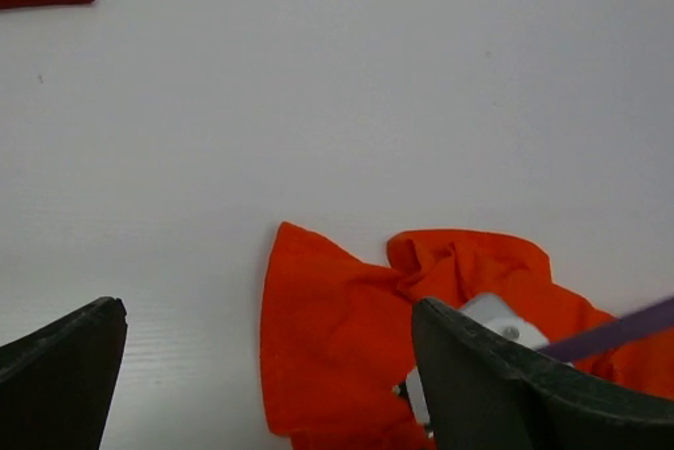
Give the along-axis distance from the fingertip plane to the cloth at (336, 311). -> 10.4 cm.
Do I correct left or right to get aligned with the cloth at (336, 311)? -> Right.
